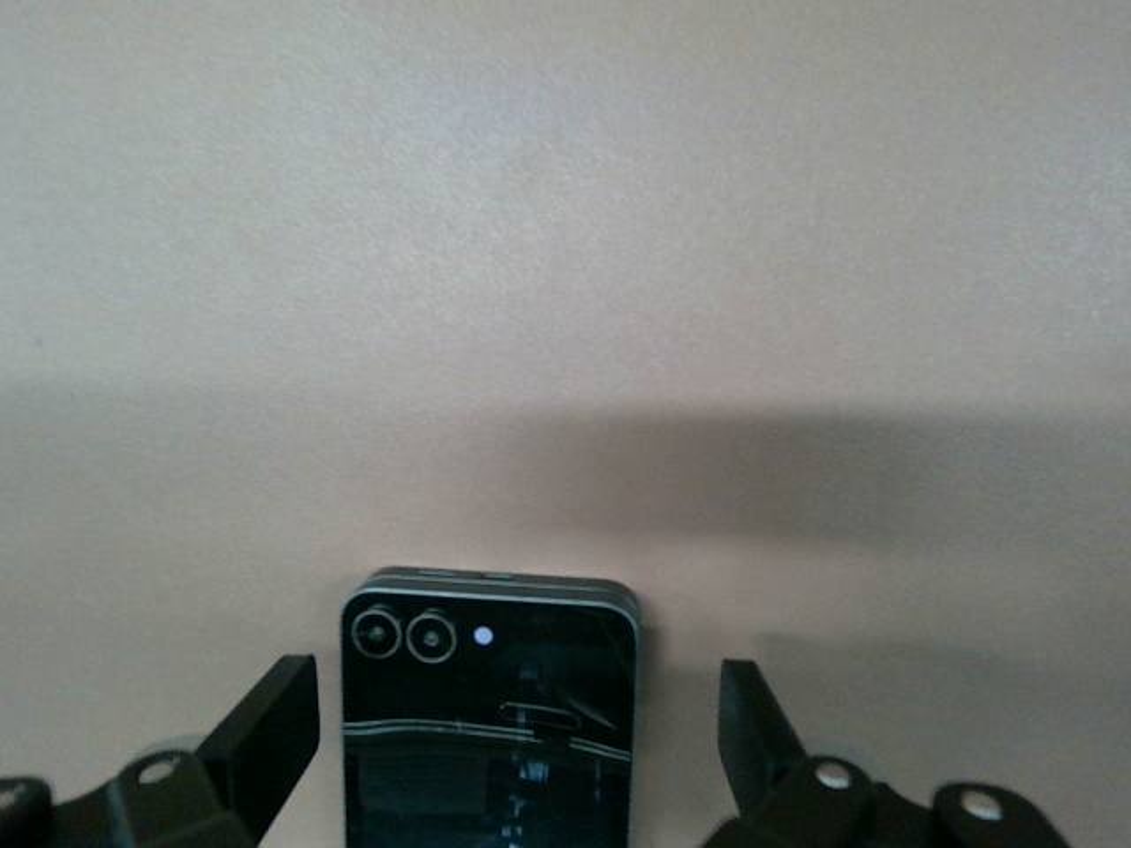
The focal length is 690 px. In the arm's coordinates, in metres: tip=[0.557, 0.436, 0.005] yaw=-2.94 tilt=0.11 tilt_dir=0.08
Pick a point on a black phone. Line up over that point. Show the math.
Black phone: at (490, 709)
Where the gripper would land: (524, 675)
Offset right in the image ≈ -0.007 m
Offset up in the image ≈ -0.006 m
Image right, in the arm's axes = (cos(yaw), sin(yaw)) = (cos(-2.94), sin(-2.94)) = (-0.980, -0.200)
Image up, in the arm's axes = (-sin(yaw), cos(yaw)) = (0.200, -0.980)
Move = offset right · image right + offset up · image up = -0.007 · (-0.980, -0.200) + (-0.006) · (0.200, -0.980) = (0.006, 0.007) m
Goal = tip + move = (0.557, 0.436) + (0.006, 0.007) = (0.563, 0.443) m
Distance to move = √(0.006² + 0.007²) = 0.009 m
Lined up before the move (within 0.02 m)? 0.009 < 0.02, so yes
